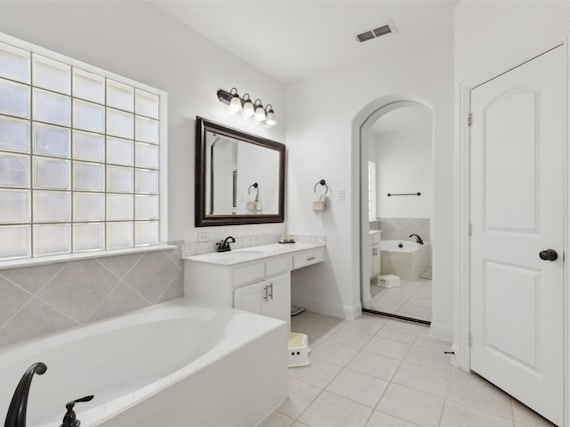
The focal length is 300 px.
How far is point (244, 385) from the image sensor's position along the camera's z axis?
60.6 inches

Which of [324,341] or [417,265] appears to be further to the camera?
[417,265]

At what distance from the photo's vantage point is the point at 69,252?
1.91 m

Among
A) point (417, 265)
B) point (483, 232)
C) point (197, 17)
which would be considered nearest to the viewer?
point (483, 232)

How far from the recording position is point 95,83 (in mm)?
2031

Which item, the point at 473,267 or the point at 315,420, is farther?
the point at 473,267

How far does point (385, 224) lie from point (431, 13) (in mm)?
3768

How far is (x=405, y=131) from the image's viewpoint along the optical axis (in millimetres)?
5421

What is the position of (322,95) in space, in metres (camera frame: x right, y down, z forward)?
(0.41, -1.32, 3.36)

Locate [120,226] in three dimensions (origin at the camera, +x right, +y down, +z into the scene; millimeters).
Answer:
(-1203, 95, 2183)

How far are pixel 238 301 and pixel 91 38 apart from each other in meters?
2.00

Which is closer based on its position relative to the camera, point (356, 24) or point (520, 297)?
point (520, 297)

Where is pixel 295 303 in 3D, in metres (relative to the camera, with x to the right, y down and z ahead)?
(0.12, 1.07, 3.59)

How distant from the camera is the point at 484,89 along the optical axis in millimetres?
1998

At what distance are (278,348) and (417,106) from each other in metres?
2.64

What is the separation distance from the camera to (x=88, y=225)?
6.58 feet

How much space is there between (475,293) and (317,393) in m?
1.25

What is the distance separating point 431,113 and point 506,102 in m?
1.09

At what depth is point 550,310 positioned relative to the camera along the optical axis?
1618mm

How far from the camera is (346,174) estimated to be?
10.4ft

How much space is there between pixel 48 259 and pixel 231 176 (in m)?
1.60

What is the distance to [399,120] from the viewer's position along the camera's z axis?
193 inches

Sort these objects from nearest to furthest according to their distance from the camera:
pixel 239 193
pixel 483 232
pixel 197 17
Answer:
1. pixel 483 232
2. pixel 197 17
3. pixel 239 193
